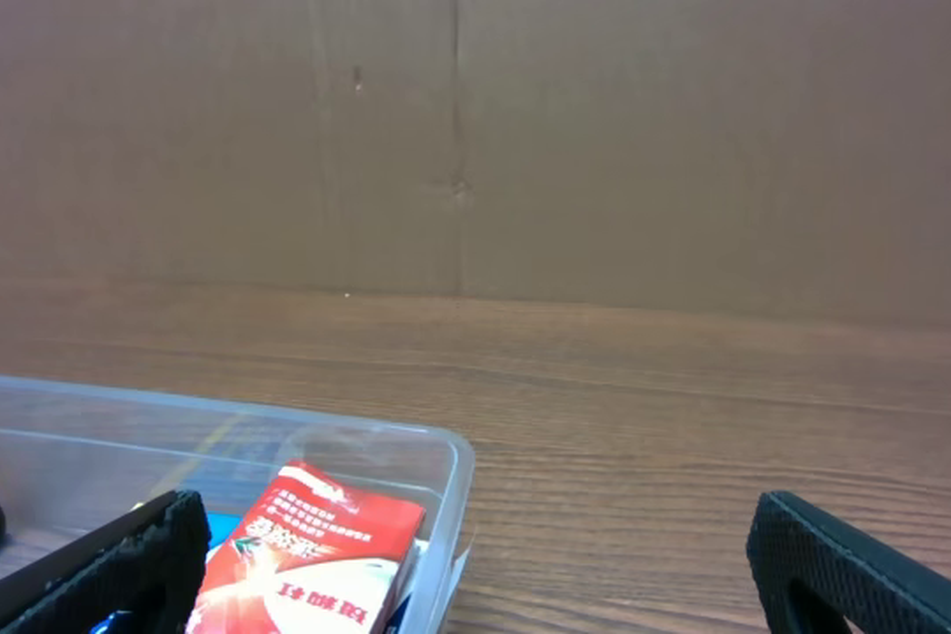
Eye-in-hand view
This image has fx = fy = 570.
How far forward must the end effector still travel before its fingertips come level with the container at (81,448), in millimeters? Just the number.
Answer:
179
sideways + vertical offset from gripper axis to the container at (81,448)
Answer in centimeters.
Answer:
21.5 to the left, 12.5 down
